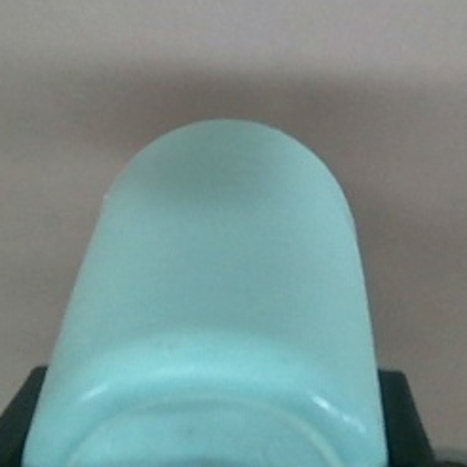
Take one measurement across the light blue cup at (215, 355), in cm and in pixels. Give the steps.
Actual size ≈ 5.3 cm
Opposite edges: (54, 355), (373, 355)
Size in pixels = 373 - 54 = 319 px
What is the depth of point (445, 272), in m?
0.29
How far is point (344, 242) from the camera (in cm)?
16.0
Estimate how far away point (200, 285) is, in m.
0.12
